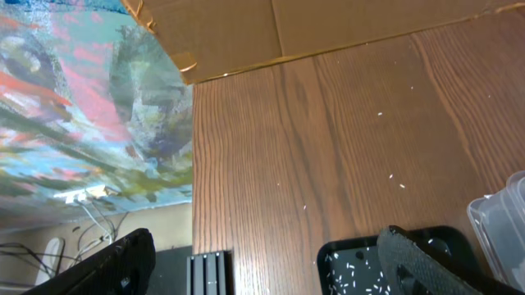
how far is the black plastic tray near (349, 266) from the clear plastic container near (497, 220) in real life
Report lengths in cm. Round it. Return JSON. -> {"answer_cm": 21}
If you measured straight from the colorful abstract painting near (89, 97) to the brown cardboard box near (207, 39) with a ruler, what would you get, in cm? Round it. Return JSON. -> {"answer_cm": 33}
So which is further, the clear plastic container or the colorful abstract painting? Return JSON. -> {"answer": "colorful abstract painting"}
